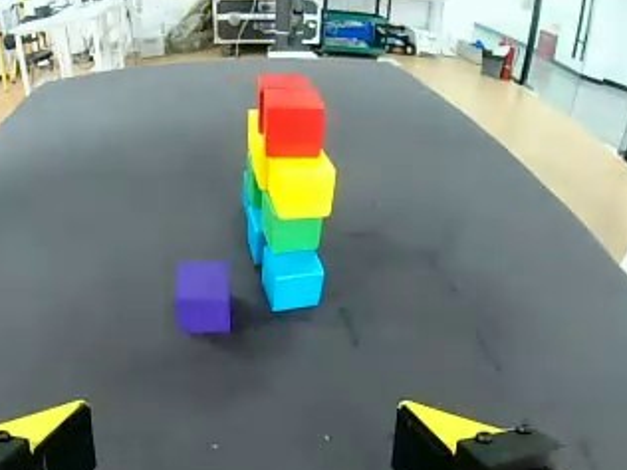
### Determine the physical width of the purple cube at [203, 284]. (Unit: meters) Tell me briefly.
The purple cube at [203, 284] has a width of 0.030 m.

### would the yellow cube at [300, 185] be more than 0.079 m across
No.

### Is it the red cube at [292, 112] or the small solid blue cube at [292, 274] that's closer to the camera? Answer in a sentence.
In the depth comparison of the red cube at [292, 112] and the small solid blue cube at [292, 274], the closer one is the red cube.

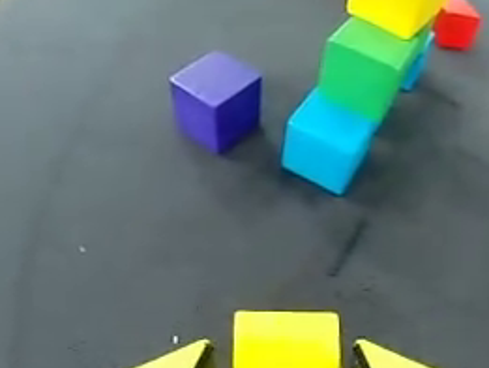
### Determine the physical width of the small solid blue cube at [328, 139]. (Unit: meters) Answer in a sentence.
The small solid blue cube at [328, 139] has a width of 0.033 m.

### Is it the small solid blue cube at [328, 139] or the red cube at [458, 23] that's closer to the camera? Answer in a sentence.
In the depth comparison of the small solid blue cube at [328, 139] and the red cube at [458, 23], the closer one is the small solid blue cube.

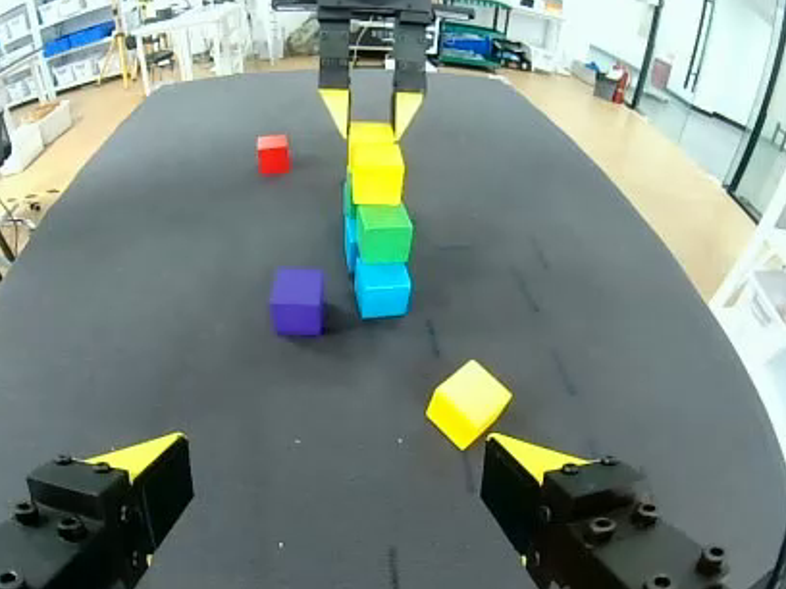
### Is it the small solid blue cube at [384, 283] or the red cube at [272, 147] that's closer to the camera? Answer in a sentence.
In the depth comparison of the small solid blue cube at [384, 283] and the red cube at [272, 147], the closer one is the small solid blue cube.

